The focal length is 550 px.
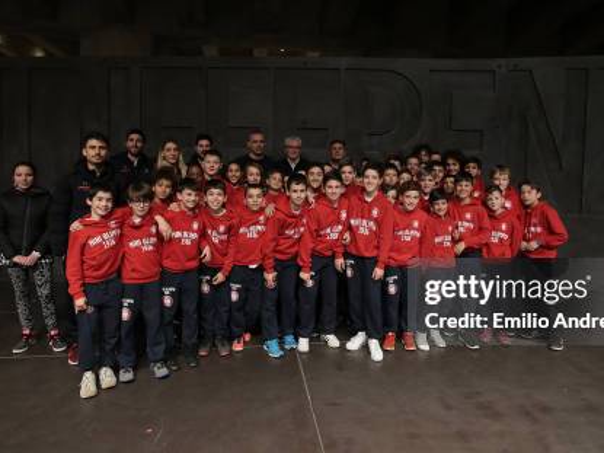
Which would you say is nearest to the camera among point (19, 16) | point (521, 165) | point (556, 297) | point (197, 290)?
point (197, 290)

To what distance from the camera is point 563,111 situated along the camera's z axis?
7.00 metres

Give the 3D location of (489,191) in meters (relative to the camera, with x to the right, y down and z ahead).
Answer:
(1.69, -0.31, 4.85)

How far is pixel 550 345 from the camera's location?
4776 mm

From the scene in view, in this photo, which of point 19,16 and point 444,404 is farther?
point 19,16

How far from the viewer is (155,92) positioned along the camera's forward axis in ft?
24.9

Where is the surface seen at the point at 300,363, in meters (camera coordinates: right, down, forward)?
(-0.01, 1.11, 4.46)

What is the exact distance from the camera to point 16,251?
4711mm

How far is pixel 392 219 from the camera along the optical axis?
15.1 ft

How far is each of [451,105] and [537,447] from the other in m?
5.21

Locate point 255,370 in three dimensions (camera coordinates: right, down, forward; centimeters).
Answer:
(-36, 113, 432)

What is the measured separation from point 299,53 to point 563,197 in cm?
931

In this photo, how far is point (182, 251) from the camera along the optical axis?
430cm

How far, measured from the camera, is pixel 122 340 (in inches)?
163

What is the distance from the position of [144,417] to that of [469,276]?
9.72 feet

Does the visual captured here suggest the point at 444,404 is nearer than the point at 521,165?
Yes

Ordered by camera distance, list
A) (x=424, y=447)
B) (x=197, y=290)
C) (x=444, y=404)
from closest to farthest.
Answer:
(x=424, y=447), (x=444, y=404), (x=197, y=290)

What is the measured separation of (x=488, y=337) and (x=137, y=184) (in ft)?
10.9

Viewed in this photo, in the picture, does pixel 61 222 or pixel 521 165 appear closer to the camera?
pixel 61 222

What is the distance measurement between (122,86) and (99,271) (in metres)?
4.44

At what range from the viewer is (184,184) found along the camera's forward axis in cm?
431

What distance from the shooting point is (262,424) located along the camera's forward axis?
340cm

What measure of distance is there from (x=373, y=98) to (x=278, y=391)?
473 cm
